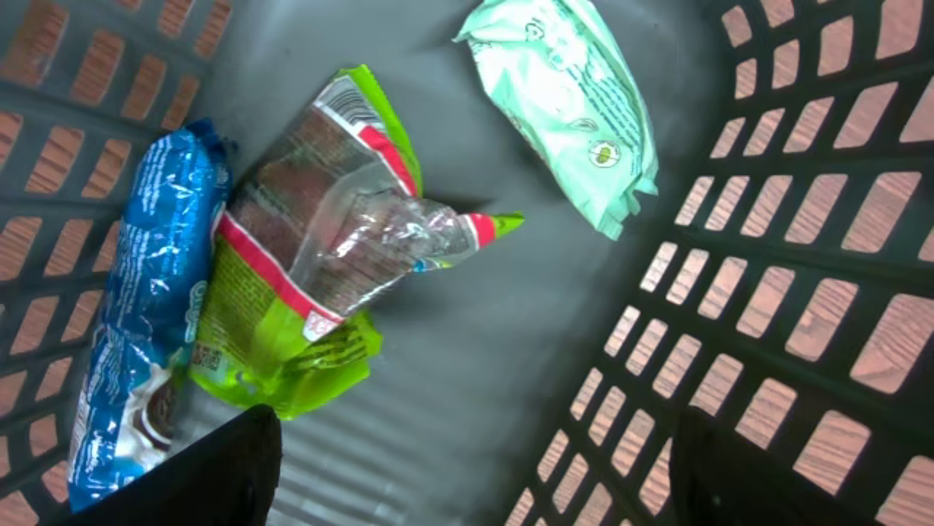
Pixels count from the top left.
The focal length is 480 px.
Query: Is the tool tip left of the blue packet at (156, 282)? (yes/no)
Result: no
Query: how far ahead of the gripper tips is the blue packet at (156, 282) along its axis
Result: 0.099m
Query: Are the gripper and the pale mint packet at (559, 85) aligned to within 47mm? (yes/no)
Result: no
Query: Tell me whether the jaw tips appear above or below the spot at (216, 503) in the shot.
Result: above
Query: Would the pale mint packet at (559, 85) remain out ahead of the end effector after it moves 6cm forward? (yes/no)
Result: yes
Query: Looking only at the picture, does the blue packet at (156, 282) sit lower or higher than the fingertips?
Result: higher
